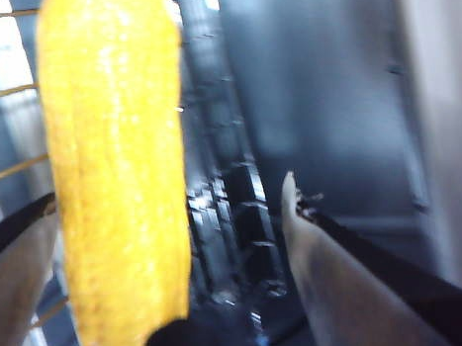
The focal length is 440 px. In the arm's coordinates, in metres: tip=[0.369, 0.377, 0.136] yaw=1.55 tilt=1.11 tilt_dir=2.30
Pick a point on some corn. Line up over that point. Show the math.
Corn: pixel (112, 131)
Going straight down, the gripper lands at: (170, 205)
Error right in the image ≈ -0.021 m
Error up in the image ≈ 0.019 m
Image right, in the arm's axes = (cos(yaw), sin(yaw)) = (cos(1.55), sin(1.55)) = (0.021, 1.000)
Image up, in the arm's axes = (-sin(yaw), cos(yaw)) = (-1.000, 0.021)
Move = error right · image right + error up · image up = -0.021 · (0.021, 1.000) + 0.019 · (-1.000, 0.021) = (-0.019, -0.021) m
New position = tip + move = (0.369, 0.377) + (-0.019, -0.021) = (0.350, 0.356) m
Distance to move = √((-0.019)² + (-0.021)²) = 0.028 m
Lined up to begin with (within 0.02 m)? 0.028 ≥ 0.02, so no
